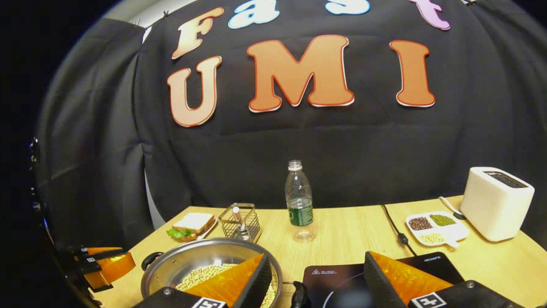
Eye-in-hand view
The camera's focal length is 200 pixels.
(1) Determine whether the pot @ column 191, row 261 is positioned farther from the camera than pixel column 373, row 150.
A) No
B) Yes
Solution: A)
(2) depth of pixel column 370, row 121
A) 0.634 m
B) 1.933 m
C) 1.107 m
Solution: A)
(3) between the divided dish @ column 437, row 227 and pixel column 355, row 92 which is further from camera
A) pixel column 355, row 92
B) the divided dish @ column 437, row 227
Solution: A)
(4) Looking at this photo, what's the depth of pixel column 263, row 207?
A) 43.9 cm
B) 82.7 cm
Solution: B)
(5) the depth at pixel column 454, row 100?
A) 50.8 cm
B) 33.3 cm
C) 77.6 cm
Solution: A)
